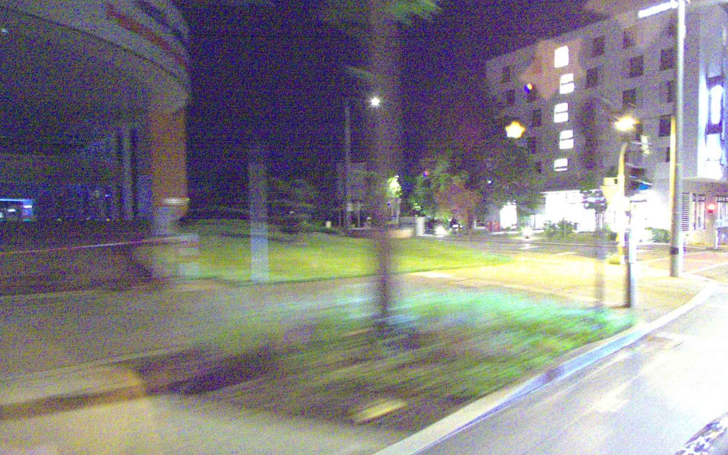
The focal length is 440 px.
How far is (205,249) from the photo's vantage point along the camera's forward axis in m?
13.0

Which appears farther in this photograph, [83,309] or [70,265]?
[70,265]

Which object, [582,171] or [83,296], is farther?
[582,171]

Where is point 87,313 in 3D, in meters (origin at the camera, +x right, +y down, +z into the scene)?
(-3.91, 1.17, 5.96)

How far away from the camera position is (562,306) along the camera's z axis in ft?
24.4

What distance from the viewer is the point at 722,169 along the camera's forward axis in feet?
138

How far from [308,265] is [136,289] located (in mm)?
4566

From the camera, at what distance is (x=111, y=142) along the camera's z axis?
1950 inches

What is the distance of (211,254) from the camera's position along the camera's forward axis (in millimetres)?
12101

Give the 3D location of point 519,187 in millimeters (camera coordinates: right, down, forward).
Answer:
(13114, -3240, 37539)

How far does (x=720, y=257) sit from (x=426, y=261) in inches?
670

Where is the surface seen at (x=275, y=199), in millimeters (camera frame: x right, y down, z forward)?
(-4301, -1304, 20822)

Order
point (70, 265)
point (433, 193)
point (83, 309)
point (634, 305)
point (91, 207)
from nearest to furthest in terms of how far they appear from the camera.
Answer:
point (83, 309)
point (634, 305)
point (70, 265)
point (433, 193)
point (91, 207)

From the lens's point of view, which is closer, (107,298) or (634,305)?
(107,298)

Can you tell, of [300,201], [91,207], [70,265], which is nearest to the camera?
[70,265]

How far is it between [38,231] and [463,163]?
34.0 metres

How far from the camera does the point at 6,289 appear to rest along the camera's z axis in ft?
24.1

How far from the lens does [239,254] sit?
12.4 meters

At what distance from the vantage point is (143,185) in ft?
132

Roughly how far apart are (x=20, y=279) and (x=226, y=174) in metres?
72.2

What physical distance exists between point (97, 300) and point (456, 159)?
3419 centimetres

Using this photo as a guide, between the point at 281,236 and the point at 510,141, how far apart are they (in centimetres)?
2858

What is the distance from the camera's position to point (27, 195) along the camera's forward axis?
7227 centimetres
